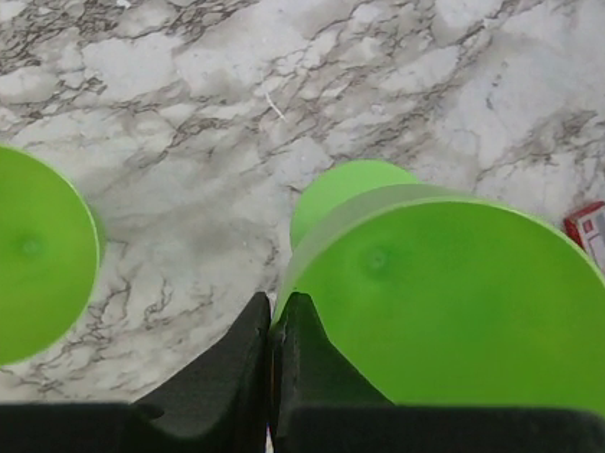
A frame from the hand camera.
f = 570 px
In this picture, how far from the camera is the surface at (154, 285)? Measure in centimetres.

38

The surface at (10, 84) or the surface at (476, 167): which one is farther away from the camera?

surface at (476, 167)

Estimate how far from the lens the surface at (566, 108) is. Measure in centimetres.

48

Compare the depth of the surface at (586, 376) and the surface at (298, 127). Which is farther?

surface at (298, 127)

What depth does the camera see the surface at (170, 137) at? Measure in centimetres.

38

